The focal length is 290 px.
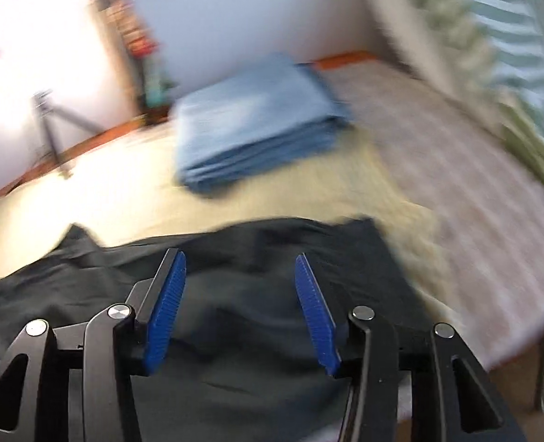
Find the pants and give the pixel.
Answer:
(235,337)

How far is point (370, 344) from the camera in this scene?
0.227ft

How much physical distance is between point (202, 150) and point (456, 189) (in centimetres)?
32.3

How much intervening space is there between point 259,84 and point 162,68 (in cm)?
21.0

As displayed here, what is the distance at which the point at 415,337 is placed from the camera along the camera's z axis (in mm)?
76

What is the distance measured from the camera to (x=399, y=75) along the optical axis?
45.2cm

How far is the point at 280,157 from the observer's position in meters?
0.35

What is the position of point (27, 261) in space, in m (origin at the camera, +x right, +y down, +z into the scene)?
(-0.405, 0.085, 0.351)

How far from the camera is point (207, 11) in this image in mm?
446

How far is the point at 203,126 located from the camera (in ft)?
1.32

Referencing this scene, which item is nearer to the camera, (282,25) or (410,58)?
(410,58)

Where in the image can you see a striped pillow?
[515, 7]

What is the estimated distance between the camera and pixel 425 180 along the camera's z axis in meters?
0.30

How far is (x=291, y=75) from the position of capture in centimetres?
41.7

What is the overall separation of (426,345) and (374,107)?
0.41 metres

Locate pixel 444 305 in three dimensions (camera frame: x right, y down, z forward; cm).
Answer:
(15.1, 7.7, 21.0)

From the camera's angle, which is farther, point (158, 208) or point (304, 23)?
point (304, 23)

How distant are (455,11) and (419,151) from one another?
268 millimetres

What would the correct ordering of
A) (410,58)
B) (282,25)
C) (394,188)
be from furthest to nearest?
(282,25) → (410,58) → (394,188)
